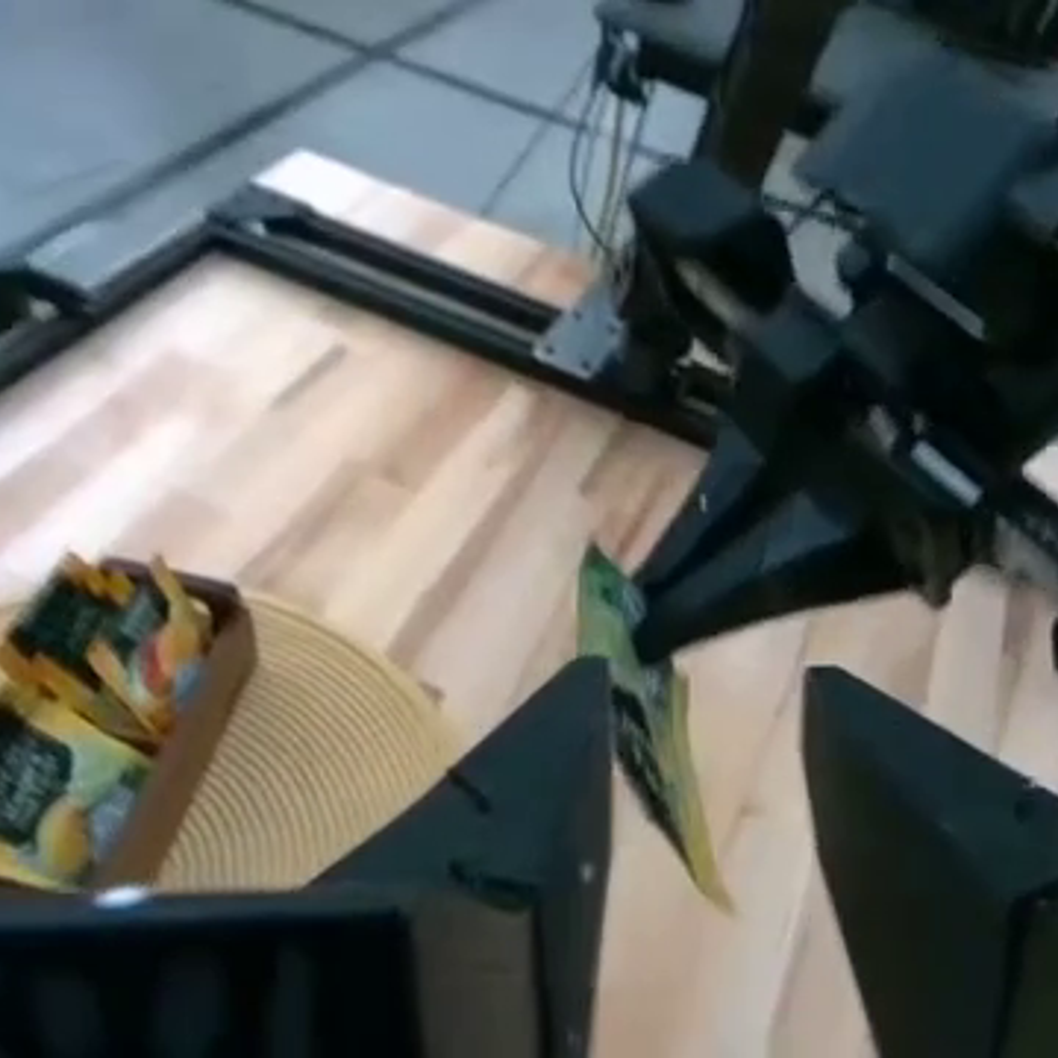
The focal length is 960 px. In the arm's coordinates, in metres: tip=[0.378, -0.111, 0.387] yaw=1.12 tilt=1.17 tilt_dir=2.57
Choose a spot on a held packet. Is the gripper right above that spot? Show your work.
Held packet: pixel (650, 721)
Where the gripper would land: below the picture
Error right in the picture ≈ 0.019 m
Error up in the picture ≈ 0.061 m
Picture right, in the arm's axes = (cos(yaw), sin(yaw)) = (cos(1.12), sin(1.12)) = (0.436, 0.900)
Picture up, in the arm's axes = (-sin(yaw), cos(yaw)) = (-0.900, 0.436)
Move = error right * picture right + error up * picture up = 0.019 * (0.436, 0.900) + 0.061 * (-0.900, 0.436) = (-0.047, 0.044) m
Goal = tip + move = (0.378, -0.111) + (-0.047, 0.044) = (0.331, -0.067) m
Distance to move = sqrt((-0.047)^2 + 0.044^2) = 0.064 m
Lined up (within 0.02 m)? 0.064 >= 0.02, so no
